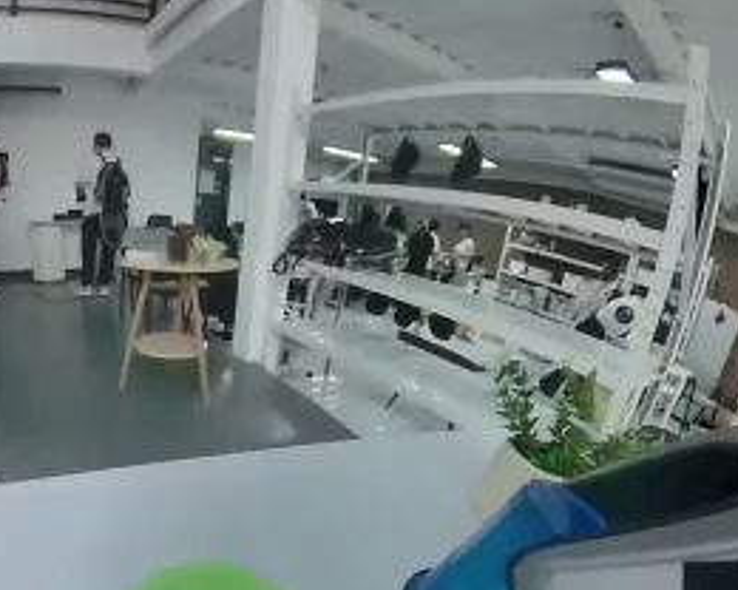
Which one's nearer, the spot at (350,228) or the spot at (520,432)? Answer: The spot at (520,432).
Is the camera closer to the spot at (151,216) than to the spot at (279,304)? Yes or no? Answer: No.
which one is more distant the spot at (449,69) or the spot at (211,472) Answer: The spot at (449,69).
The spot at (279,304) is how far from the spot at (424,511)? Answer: Approximately 264 centimetres.
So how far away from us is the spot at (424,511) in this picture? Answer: Approximately 41 centimetres.
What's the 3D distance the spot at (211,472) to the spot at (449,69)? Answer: Approximately 478 centimetres.
